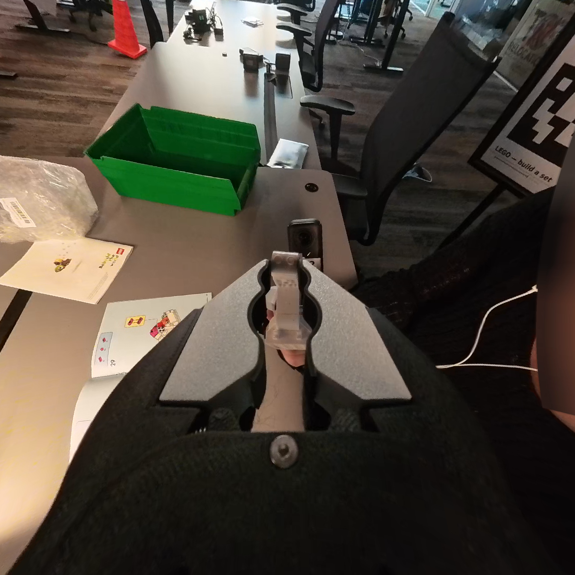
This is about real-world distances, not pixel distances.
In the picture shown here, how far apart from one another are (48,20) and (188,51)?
11.628 feet

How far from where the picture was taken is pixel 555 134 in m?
0.56

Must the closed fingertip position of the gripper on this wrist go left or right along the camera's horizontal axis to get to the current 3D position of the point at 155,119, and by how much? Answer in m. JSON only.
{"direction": "left", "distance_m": 0.313}

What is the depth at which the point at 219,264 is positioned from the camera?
18.61 inches

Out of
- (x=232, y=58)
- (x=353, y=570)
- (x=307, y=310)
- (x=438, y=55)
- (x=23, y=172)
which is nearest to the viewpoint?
(x=353, y=570)

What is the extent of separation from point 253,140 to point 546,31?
16.834 feet

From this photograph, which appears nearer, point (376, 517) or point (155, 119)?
point (376, 517)

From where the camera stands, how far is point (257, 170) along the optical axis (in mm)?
637

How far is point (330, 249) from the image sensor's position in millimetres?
521

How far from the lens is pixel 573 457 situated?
0.756ft

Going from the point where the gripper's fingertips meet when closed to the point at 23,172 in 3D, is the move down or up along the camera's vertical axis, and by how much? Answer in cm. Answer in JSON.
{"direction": "up", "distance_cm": 17.3}

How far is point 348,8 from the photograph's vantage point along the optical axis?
435.9 centimetres

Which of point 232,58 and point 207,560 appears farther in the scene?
point 232,58

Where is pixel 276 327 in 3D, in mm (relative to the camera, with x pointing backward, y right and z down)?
(-167, -8, 28)

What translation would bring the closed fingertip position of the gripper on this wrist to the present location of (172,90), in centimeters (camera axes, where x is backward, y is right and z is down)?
(-86.9, -48.5, -81.9)

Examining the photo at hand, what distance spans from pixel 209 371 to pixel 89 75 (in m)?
3.70

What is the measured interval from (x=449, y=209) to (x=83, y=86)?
3.46m

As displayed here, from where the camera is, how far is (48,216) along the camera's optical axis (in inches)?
16.05

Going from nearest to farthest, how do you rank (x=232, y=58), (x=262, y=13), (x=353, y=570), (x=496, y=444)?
1. (x=353, y=570)
2. (x=496, y=444)
3. (x=232, y=58)
4. (x=262, y=13)

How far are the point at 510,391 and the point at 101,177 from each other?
0.83 metres

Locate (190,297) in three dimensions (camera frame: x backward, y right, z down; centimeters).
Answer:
(-42.9, -17.3, 1.7)

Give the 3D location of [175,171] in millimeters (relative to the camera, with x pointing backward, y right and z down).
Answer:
(-448, -209, -215)

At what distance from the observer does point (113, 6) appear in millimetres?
2405

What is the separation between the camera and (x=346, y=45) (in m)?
3.74

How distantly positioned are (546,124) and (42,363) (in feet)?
3.65

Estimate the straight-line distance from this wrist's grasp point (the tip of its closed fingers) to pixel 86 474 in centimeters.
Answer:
12.3

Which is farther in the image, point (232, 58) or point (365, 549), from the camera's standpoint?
point (232, 58)
